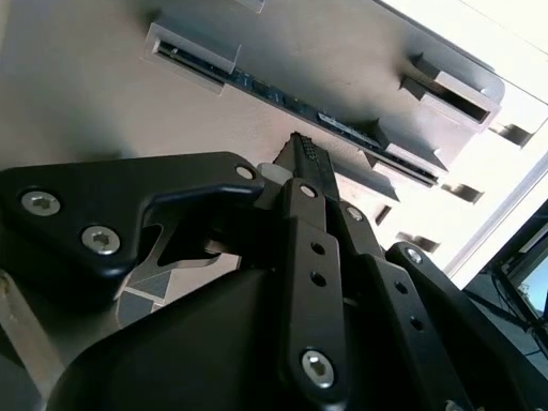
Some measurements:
Input: Estimate the distance from the camera to the point at (94,81).
Output: ~19.1 centimeters
Input: What distance is there between the point at (117,351) and the point at (116,178)?
Output: ~4.2 centimeters
Input: Kindly provide the distance between the point at (471,31) and the point at (25,363).
Output: ~20.5 centimeters
